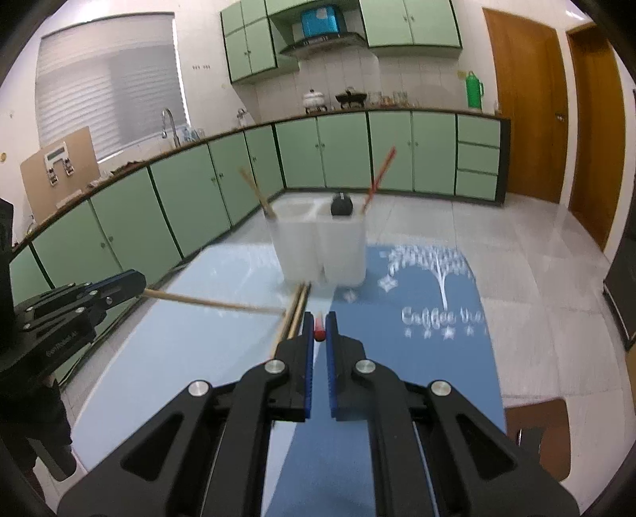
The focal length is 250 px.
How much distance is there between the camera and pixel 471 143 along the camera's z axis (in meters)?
1.458

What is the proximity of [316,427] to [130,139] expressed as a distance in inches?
85.81

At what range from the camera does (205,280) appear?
0.454 m

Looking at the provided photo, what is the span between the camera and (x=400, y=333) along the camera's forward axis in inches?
11.55

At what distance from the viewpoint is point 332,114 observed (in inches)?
71.43

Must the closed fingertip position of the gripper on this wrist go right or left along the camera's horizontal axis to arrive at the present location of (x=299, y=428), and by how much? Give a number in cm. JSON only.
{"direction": "left", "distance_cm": 2.2}

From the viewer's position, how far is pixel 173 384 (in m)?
0.259

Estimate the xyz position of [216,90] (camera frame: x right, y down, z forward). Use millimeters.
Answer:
(-1071, -1765, 1929)

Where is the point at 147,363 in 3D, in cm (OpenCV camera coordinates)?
(-27.1, 16.3, 28.7)

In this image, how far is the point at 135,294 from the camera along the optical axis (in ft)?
0.476

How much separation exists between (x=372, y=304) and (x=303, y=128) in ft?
6.856

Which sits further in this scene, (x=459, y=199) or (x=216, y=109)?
(x=216, y=109)

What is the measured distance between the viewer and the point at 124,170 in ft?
3.372

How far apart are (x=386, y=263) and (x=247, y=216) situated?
73.42 inches

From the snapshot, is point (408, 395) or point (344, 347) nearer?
point (408, 395)

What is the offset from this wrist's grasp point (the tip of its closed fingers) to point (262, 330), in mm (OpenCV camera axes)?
(-83, 64, 202)

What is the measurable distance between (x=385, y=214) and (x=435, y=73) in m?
1.551

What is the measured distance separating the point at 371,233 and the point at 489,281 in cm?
79.8

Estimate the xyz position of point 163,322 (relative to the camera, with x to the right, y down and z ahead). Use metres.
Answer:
(-0.280, 0.113, 0.362)

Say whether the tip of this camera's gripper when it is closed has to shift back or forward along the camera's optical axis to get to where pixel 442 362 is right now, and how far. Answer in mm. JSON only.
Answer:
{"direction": "forward", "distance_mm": 116}

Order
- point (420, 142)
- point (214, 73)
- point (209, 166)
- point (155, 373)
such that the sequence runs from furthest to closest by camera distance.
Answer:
point (214, 73), point (420, 142), point (209, 166), point (155, 373)

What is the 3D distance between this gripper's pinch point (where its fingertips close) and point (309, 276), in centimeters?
27.2

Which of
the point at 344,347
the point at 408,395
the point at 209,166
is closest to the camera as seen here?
the point at 408,395

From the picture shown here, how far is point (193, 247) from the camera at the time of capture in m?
1.551

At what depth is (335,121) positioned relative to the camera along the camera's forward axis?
184.7cm

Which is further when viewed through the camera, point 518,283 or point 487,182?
point 487,182
